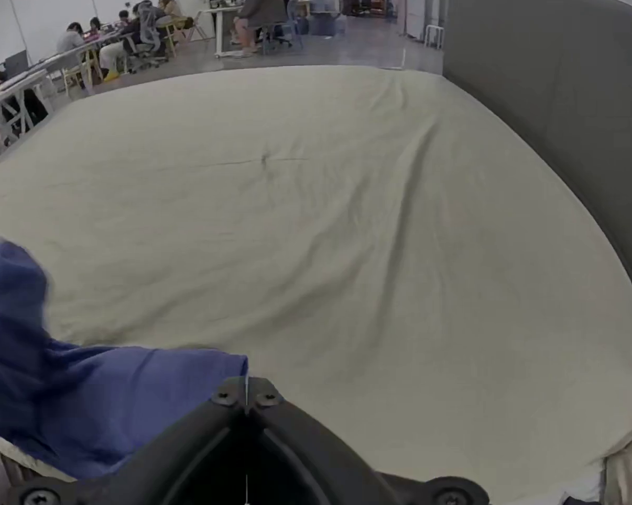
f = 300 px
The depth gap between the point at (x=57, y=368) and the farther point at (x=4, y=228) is 19.4 centimetres.
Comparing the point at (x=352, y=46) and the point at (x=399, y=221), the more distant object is the point at (x=352, y=46).
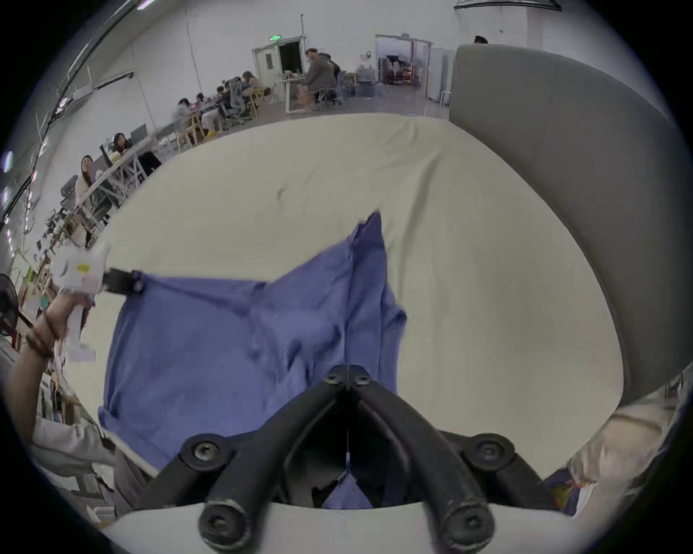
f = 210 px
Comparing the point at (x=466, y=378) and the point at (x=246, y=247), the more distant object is the point at (x=246, y=247).
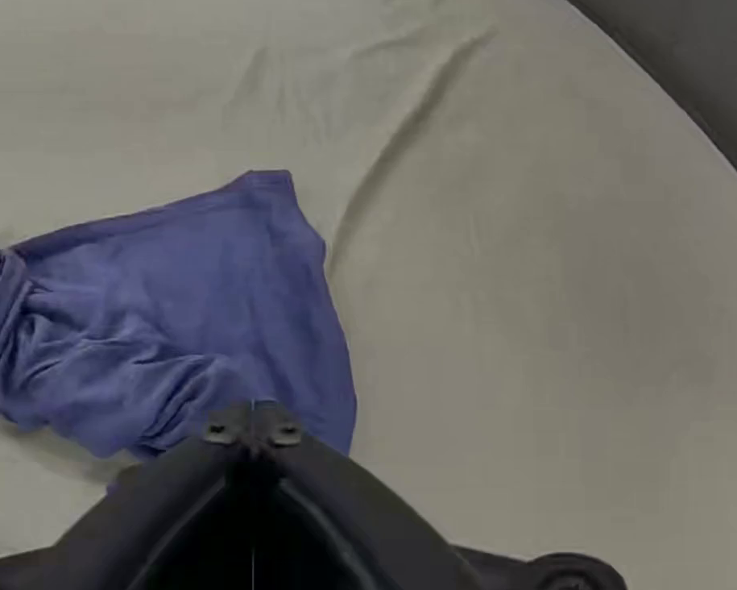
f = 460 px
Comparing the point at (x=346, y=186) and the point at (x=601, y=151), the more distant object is the point at (x=601, y=151).
